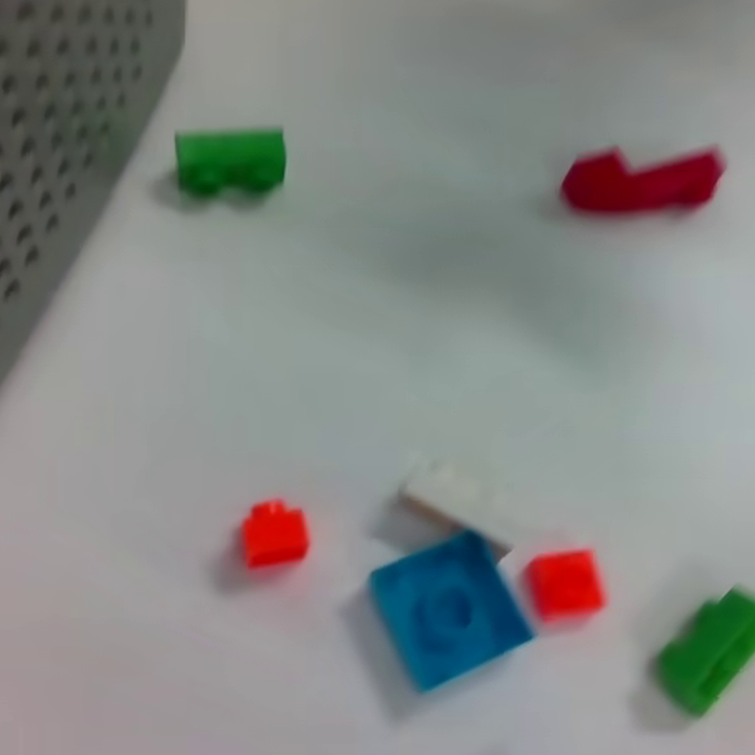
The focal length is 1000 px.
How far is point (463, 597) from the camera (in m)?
0.254
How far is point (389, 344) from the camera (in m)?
0.291
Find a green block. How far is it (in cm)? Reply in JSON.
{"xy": [726, 631], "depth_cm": 25.4}
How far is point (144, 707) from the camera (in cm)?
24.2
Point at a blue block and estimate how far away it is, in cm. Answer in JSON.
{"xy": [451, 615], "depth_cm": 25.3}
